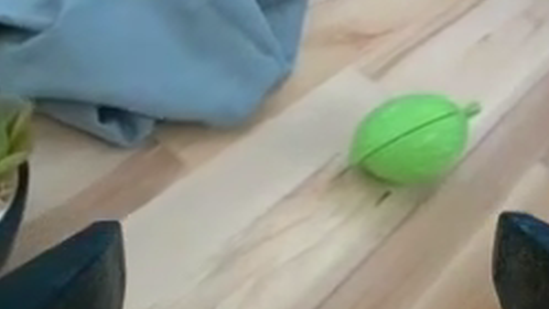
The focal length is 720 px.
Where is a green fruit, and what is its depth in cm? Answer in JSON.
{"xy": [413, 131], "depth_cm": 39.2}
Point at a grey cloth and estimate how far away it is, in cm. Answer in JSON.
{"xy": [133, 9], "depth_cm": 39.2}
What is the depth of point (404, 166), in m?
0.392
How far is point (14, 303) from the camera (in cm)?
7.7
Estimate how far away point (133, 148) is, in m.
0.395
